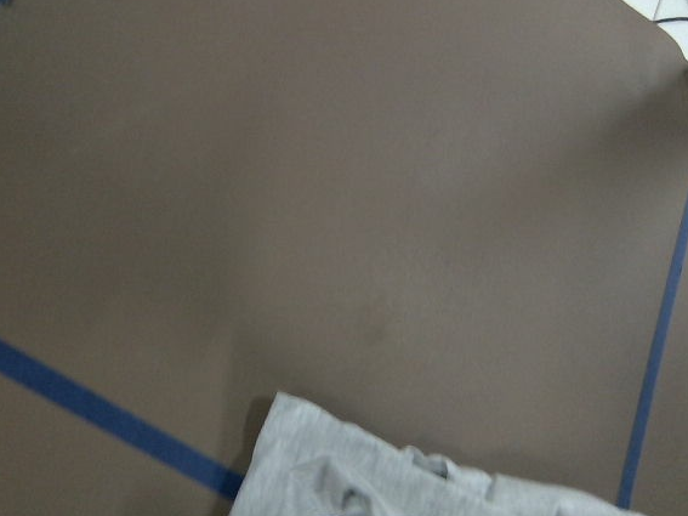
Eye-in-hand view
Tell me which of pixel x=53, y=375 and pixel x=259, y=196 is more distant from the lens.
The more distant is pixel x=259, y=196.
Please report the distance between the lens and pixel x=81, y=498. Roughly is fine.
Maybe 21 cm.
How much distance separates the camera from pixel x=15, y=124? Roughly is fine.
Pixel x=15, y=124 sits about 23 cm away.
